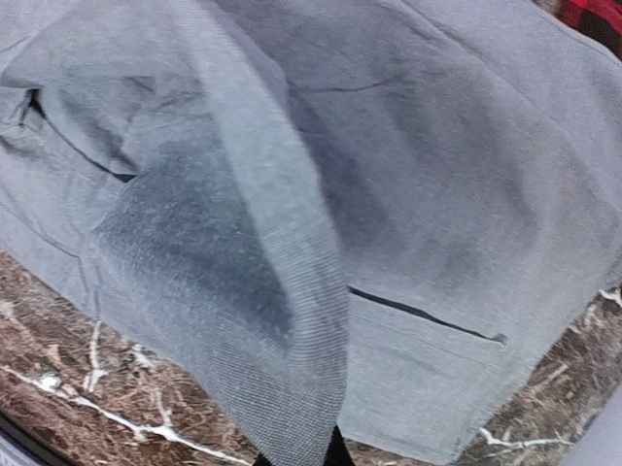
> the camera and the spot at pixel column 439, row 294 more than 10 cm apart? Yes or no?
Yes.
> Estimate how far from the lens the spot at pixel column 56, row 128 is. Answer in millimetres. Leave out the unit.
152
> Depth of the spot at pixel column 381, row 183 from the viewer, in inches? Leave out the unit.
6.9
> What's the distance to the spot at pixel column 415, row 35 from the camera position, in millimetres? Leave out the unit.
158
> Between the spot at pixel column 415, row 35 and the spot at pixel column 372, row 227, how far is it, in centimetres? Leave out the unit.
11.4
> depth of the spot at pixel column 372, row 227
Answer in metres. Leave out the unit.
0.178
